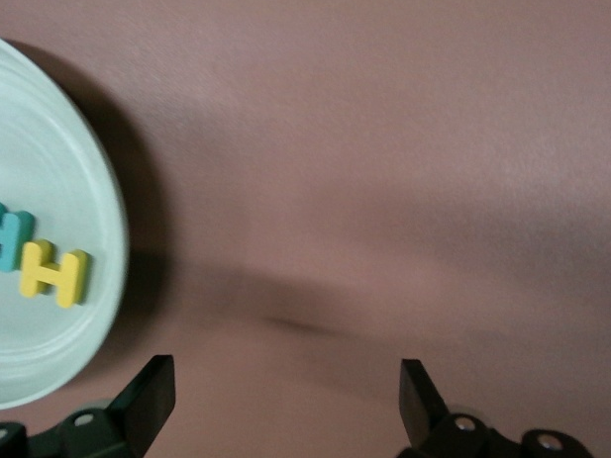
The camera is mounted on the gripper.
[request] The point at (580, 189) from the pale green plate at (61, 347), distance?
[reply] The distance separating the point at (580, 189) and the pale green plate at (61, 347) is roughly 287 mm.
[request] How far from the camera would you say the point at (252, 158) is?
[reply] The camera sees the point at (252, 158) at a depth of 197 mm.
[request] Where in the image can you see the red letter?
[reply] I can't tell, because I don't see any red letter.
